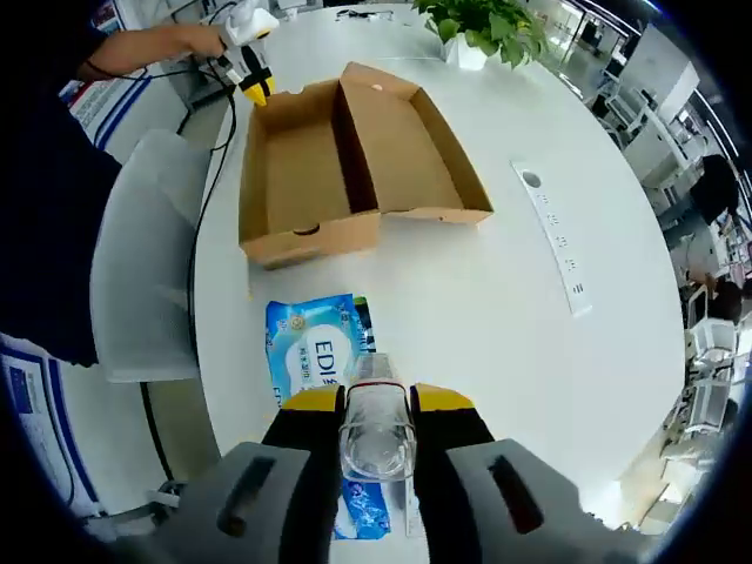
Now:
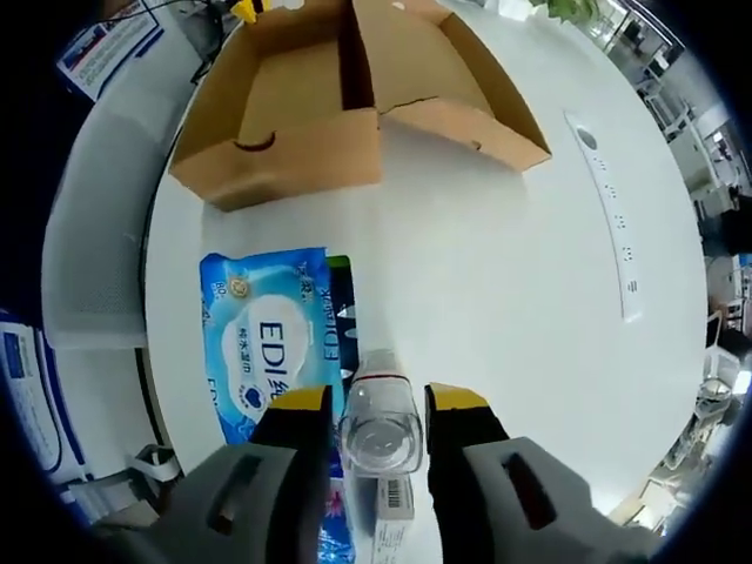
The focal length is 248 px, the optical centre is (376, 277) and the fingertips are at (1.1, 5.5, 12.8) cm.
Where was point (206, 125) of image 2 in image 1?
[251, 208]
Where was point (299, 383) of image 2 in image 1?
[344, 378]
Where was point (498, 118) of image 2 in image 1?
[457, 188]
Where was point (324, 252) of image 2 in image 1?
[352, 296]
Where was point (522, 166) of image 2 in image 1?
[476, 220]
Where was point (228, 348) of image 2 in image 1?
[291, 363]
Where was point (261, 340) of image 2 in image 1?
[317, 354]
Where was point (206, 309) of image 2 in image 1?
[269, 339]
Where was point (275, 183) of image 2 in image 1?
[313, 252]
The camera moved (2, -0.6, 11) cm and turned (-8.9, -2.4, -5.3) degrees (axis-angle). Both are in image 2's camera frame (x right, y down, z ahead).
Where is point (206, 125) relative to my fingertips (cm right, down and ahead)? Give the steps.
Same point in image 1: (251, 208)
Lens distortion: too large to triangulate
Depth ≈ 15.2 cm
Right of the camera ≈ -15.5 cm
Down from the camera ≈ -13.8 cm
From the fingertips = (right, down, depth) − fingertips = (-15.5, -13.8, 15.2) − (1.1, 5.5, 12.8) = (-16.6, -19.3, 2.4) cm
If I closed now, would that point be between the fingertips? no
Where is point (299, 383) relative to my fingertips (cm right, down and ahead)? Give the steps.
Same point in image 1: (344, 378)
Lens distortion: small
With the camera's turn undone = (344, 378) rotated by (8.9, 2.4, 5.3) degrees = (349, 332)
Shift in y = 332 − 383 = -51 px
Pixels from centre = 332 − 277 = 55 px
Depth = (focal length × move down − pixels from centre × move ahead) ÷ shift = (248 × (-0.6) − 55 × 11) ÷ (-51) = (-148.8 − 605) ÷ (-51) = -753.8 ÷ (-51) = 14.8 cm
Right of the camera ≈ -5.2 cm
Down from the camera ≈ 7.0 cm
From the fingertips = (right, down, depth) − fingertips = (-5.2, 7.0, 14.8) − (1.1, 5.5, 12.8) = (-6.3, 1.5, 2.0) cm
If I closed now, would that point be between the fingertips? no
